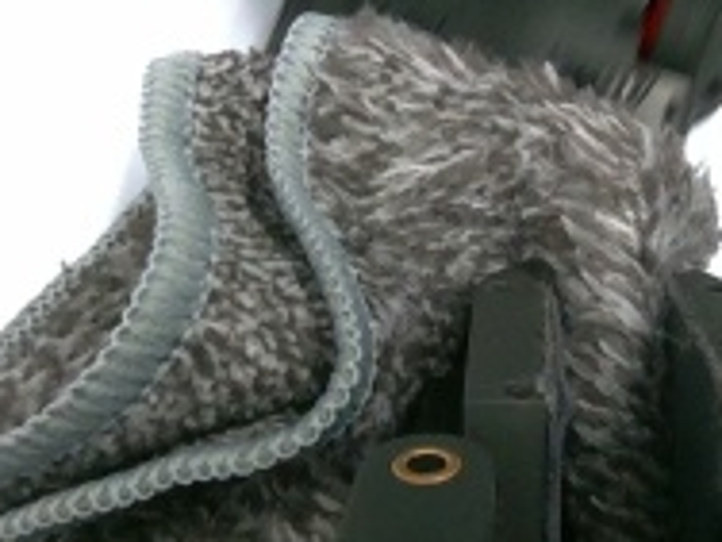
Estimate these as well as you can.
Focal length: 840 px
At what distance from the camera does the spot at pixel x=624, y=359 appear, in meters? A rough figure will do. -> Roughly 0.08 meters.
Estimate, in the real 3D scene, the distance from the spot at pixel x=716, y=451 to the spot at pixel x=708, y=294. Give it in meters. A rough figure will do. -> Roughly 0.02 meters.
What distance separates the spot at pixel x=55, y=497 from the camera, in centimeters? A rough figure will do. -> Roughly 9 centimeters.
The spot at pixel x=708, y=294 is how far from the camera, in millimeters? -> Roughly 85 millimeters.
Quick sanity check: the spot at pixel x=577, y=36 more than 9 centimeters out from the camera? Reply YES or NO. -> YES.
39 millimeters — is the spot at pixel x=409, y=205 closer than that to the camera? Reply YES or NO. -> NO.
